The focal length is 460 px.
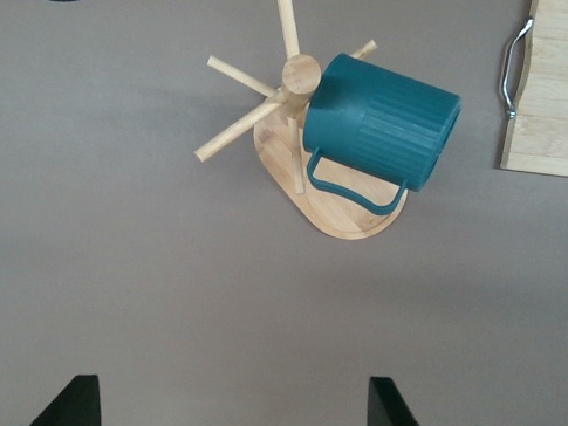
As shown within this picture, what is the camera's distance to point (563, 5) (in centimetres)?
54.7

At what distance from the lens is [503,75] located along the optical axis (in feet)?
1.865

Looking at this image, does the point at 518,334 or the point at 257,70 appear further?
the point at 518,334

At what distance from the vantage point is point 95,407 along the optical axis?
14.3 centimetres

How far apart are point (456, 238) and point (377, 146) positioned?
1.040 ft

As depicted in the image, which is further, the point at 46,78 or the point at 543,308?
the point at 543,308

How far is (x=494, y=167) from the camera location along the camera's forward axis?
585 mm

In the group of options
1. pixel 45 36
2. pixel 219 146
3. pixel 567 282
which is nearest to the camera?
pixel 219 146

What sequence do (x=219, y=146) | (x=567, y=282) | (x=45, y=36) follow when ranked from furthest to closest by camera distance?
1. (x=567, y=282)
2. (x=45, y=36)
3. (x=219, y=146)

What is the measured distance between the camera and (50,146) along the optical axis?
571 millimetres

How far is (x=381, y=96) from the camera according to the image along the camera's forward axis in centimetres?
32.7

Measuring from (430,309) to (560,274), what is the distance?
0.569 feet

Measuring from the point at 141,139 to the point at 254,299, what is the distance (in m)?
0.253

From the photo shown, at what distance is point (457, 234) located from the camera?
1.948 feet

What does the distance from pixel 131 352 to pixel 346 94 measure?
1.523 feet

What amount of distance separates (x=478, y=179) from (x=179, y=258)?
15.59 inches

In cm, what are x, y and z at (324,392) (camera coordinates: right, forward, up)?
(5.6, 61.6, -24.7)

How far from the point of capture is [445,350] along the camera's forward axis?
612mm

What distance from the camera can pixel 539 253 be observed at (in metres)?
0.599

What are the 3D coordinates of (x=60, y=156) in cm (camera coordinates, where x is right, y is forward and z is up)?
(-28.8, 57.3, 7.3)

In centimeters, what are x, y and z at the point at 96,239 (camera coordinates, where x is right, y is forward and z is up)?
(-24.7, 58.6, -3.5)

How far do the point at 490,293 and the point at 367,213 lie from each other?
7.82 inches

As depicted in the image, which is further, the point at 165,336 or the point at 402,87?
the point at 165,336
